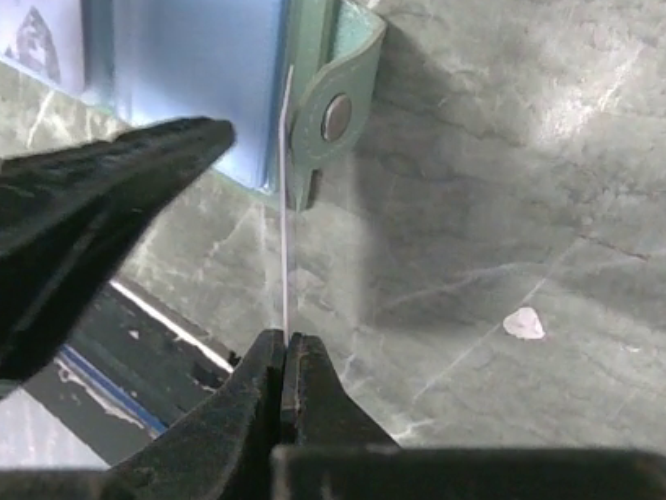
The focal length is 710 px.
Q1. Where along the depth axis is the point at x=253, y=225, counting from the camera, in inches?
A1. roughly 8.7 in

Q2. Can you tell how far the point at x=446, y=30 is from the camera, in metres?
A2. roughly 0.157 m

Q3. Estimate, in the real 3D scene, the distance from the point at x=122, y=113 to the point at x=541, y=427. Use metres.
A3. roughly 0.158 m

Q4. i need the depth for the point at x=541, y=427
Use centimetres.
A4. roughly 18.2 cm

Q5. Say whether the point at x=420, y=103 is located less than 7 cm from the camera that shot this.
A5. no

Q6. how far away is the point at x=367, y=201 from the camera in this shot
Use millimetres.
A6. roughly 189 mm

